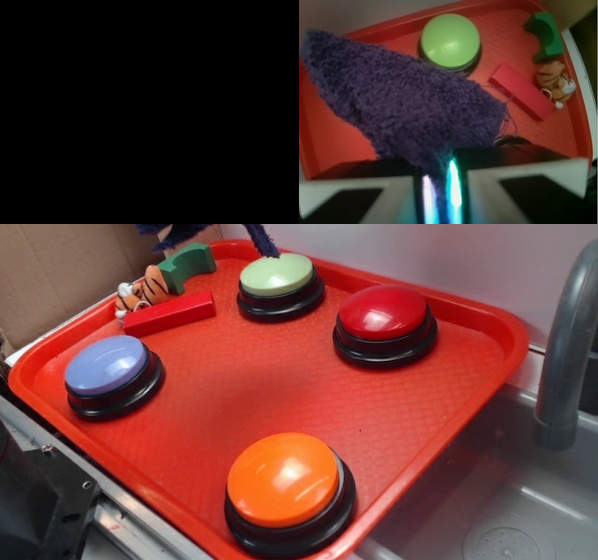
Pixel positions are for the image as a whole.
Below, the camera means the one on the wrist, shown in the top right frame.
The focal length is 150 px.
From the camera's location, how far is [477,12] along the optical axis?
22.0cm

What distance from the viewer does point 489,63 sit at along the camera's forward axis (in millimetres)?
220

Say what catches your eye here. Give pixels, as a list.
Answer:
- fabric [399,100]

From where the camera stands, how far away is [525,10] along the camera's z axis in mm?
219

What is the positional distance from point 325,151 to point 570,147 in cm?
35.9

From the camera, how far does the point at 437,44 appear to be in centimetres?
18.7

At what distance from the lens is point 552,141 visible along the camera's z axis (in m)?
0.213

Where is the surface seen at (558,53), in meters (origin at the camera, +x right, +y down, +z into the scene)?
(0.150, -0.079, 0.185)

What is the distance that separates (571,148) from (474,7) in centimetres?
25.1

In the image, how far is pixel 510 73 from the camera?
0.669ft

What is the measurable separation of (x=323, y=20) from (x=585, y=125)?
1.274ft

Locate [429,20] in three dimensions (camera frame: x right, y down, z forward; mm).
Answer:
(-17, -136, 217)

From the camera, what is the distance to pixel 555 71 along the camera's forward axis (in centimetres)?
17.4

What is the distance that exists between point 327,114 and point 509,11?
314 millimetres

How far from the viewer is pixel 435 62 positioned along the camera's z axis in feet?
0.616
